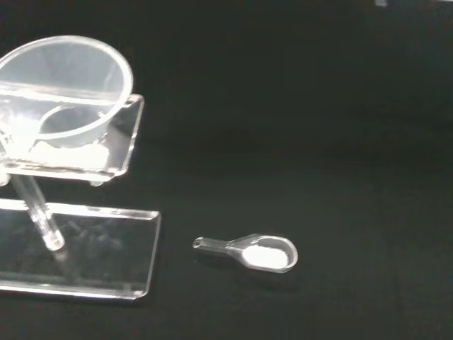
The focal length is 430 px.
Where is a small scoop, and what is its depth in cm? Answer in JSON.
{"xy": [255, 253], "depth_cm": 45.0}
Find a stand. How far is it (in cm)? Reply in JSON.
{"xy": [78, 254], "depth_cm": 44.1}
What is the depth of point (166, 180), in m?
0.509
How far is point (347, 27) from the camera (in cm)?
73.6
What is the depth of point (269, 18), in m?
0.738
